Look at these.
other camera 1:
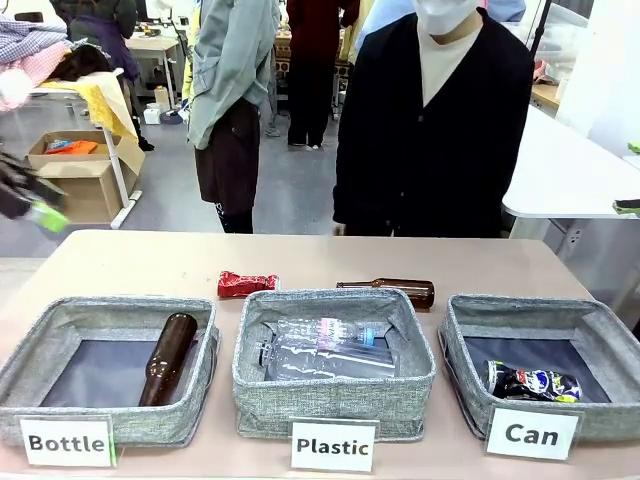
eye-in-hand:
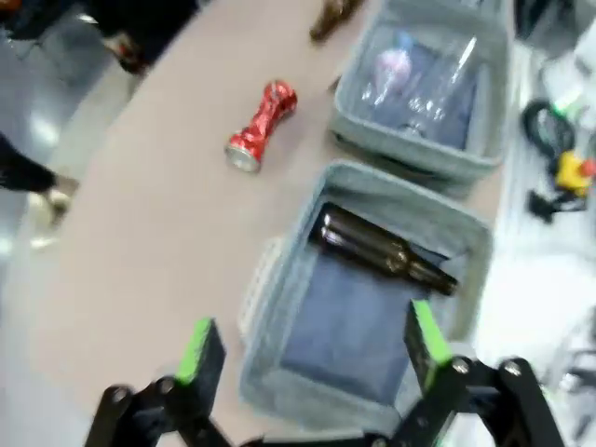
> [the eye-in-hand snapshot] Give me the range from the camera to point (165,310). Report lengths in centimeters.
40.5 cm
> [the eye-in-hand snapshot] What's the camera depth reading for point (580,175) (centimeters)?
53.1 cm
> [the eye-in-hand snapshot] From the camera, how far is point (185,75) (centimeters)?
48.8 cm
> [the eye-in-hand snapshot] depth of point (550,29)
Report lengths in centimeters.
162.5 cm
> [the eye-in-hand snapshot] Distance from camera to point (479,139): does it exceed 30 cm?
yes
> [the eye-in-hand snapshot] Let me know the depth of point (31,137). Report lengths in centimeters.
136.0 cm
